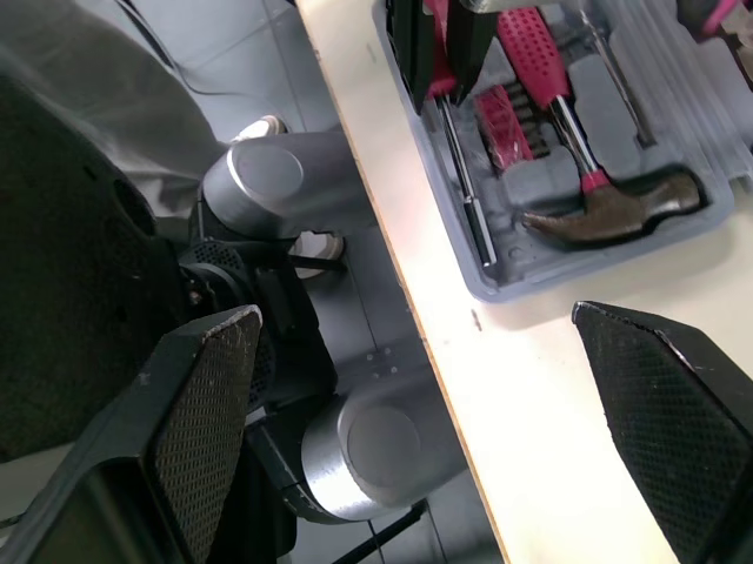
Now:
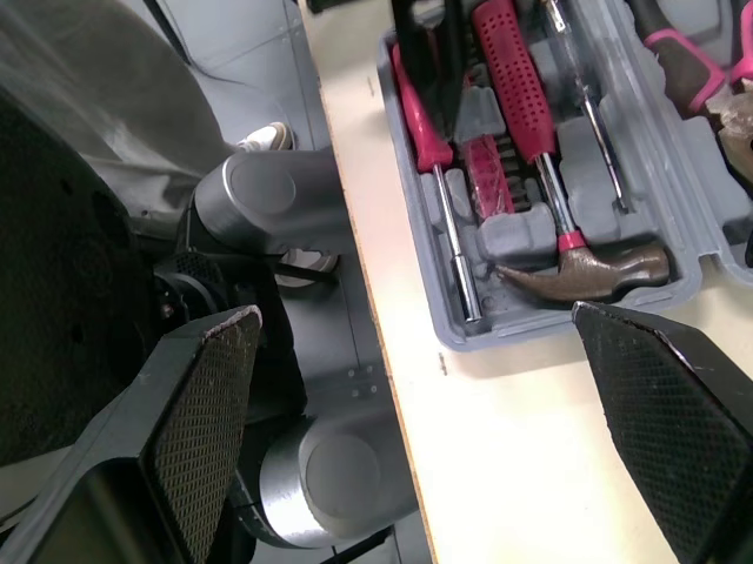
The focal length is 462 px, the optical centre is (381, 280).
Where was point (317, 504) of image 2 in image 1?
[362, 476]
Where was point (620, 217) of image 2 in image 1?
[643, 151]
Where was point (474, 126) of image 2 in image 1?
[483, 78]
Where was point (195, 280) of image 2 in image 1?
[217, 267]
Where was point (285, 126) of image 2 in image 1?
[277, 118]
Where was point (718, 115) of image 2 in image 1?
[735, 34]
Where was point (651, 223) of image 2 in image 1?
[675, 153]
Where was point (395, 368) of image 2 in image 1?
[429, 330]
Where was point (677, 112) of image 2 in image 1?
[691, 37]
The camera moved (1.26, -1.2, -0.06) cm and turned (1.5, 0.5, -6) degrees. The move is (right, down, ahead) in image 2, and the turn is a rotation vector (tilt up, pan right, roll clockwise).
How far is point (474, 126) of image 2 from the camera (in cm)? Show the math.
Match in image 1: (483, 78)
Lens distortion: small
With the camera's turn undone = (483, 78) rotated by (-1.5, -0.5, 6) degrees = (497, 104)
Parallax in x = 497 - 474 = 23 px
Pixels from centre = 497 - 381 = 116 px
Depth = (focal length * move right - pixels from centre * move ahead) / parallax = (462 * 1.26 - 116 * (-0.06)) / 23 = (582.12 - (-6.96)) / 23 = 589.08 / 23 = 25.6 cm
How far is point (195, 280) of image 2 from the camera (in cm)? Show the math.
Match in image 1: (217, 267)
Lens distortion: small
With the camera's turn undone = (217, 267) rotated by (-1.5, -0.5, 6) degrees = (214, 262)
Parallax in x = 214 - 195 = 19 px
Pixels from centre = 214 - 381 = -167 px
Depth = (focal length * move right - pixels from centre * move ahead) / parallax = (462 * 1.26 - (-167) * (-0.06)) / 19 = (582.12 - 10.02) / 19 = 572.1 / 19 = 30.1 cm
